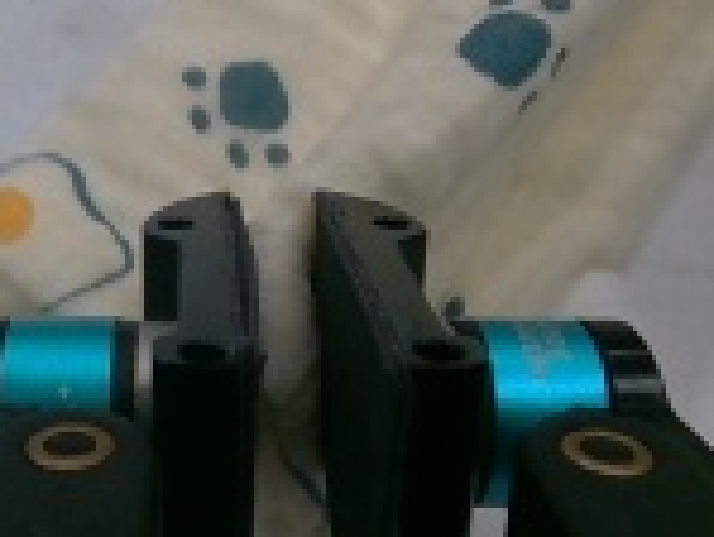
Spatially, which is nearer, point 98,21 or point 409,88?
point 409,88

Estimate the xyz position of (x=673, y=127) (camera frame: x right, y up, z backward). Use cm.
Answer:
(4.4, 2.0, -15.7)

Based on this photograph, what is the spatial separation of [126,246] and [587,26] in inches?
2.91

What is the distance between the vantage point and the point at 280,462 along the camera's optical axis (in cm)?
10.0

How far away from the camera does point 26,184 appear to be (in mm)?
118

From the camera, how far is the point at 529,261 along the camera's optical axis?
13.5 cm

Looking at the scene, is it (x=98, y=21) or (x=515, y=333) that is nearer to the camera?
(x=515, y=333)

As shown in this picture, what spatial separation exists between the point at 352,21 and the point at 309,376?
72 mm

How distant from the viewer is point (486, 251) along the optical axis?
0.135 metres

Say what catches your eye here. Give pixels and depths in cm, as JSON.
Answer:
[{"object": "cloth", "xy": [404, 21], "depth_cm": 15.8}]

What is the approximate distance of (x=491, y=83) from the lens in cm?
13.9

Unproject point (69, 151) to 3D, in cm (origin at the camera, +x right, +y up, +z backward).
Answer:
(-3.6, 1.5, -12.5)

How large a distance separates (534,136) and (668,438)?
0.256 feet

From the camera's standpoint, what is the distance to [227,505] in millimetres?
77

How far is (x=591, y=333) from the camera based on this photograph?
3.52 inches

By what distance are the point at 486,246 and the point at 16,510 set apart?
0.276ft

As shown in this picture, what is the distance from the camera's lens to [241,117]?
13.5 centimetres

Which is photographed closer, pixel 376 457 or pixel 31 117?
pixel 376 457
